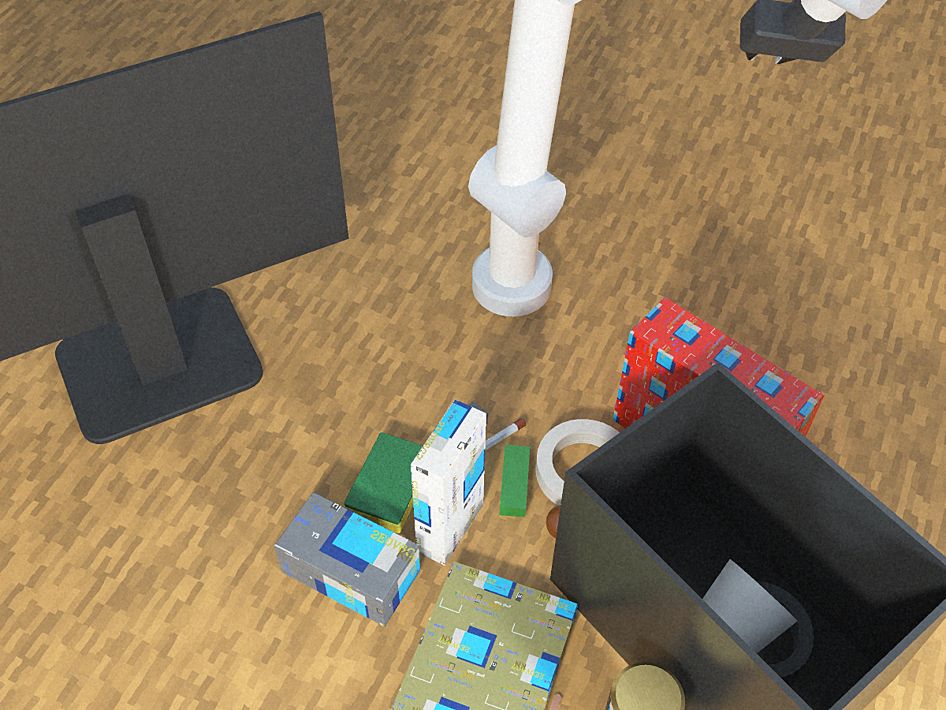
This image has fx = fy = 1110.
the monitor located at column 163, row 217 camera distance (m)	1.18
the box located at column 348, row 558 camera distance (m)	1.13
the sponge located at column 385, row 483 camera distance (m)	1.22
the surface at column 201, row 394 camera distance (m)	1.31
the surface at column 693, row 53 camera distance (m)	1.73
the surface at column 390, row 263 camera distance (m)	1.45
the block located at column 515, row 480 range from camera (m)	1.24
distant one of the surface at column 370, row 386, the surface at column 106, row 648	surface at column 370, row 386
